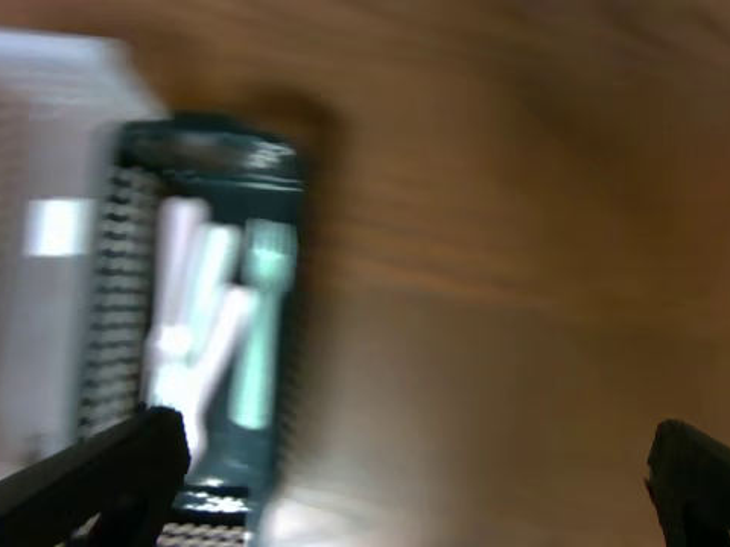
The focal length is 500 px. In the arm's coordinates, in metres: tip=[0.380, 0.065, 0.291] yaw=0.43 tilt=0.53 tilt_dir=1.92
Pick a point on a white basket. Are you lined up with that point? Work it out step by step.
White basket: pixel (34, 90)
Going straight down, the gripper lands at: (398, 354)
Offset right in the image ~ -0.282 m
Offset up in the image ~ 0.202 m
Image right, in the arm's axes = (cos(yaw), sin(yaw)) = (cos(0.43), sin(0.43)) = (0.909, 0.417)
Image up, in the arm's axes = (-sin(yaw), cos(yaw)) = (-0.417, 0.909)
Move = offset right * image right + offset up * image up = -0.282 * (0.909, 0.417) + 0.202 * (-0.417, 0.909) = (-0.341, 0.066) m
Target = tip + move = (0.380, 0.065) + (-0.341, 0.066) = (0.039, 0.131) m
Length of the move = sqrt((-0.341)**2 + 0.066**2) = 0.347 m
Lined up (within 0.02 m)? 0.347 >= 0.02, so no
